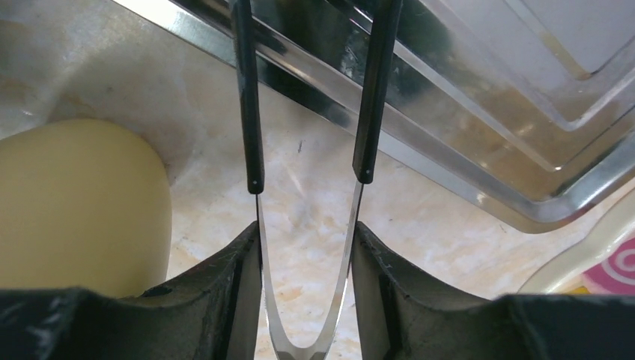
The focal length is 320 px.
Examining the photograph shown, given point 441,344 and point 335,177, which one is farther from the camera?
point 335,177

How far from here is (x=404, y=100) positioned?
16.3cm

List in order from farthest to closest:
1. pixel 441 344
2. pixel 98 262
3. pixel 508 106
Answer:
pixel 508 106
pixel 98 262
pixel 441 344

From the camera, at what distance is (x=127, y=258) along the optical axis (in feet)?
0.321

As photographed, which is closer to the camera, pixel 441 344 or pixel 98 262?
pixel 441 344

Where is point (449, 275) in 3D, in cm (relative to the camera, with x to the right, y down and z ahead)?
(10.8, 7.6, 26.3)

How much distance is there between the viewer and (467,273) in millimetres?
266

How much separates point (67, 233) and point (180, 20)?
0.268 feet

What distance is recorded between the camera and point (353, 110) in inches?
6.08

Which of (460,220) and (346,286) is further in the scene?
(346,286)

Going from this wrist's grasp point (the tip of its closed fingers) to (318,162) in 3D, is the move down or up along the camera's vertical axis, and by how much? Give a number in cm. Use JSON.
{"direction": "up", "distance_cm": 3.1}

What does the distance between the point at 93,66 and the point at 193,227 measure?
0.096 meters

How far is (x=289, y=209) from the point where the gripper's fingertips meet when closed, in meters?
0.047

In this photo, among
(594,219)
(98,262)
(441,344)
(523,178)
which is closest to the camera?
(441,344)

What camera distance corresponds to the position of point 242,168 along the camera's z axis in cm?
17.2

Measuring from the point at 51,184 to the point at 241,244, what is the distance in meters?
0.059

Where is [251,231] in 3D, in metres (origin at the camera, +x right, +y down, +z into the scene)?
(-0.026, 0.019, 0.127)

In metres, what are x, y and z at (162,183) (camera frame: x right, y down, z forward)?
(-0.071, 0.001, 0.147)

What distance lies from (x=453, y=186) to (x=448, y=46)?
0.260 ft

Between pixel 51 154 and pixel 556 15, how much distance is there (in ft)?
0.709

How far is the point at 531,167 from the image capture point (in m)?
0.205

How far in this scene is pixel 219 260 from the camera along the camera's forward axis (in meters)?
0.096

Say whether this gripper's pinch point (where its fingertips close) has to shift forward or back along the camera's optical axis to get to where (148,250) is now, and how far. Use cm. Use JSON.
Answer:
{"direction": "back", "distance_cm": 3.8}

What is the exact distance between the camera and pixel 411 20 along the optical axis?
141 millimetres

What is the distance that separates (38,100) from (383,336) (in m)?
0.163

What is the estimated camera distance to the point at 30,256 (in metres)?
0.075

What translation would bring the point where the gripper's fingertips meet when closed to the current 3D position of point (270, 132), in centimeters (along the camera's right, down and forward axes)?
(-2.0, -4.5, 1.3)
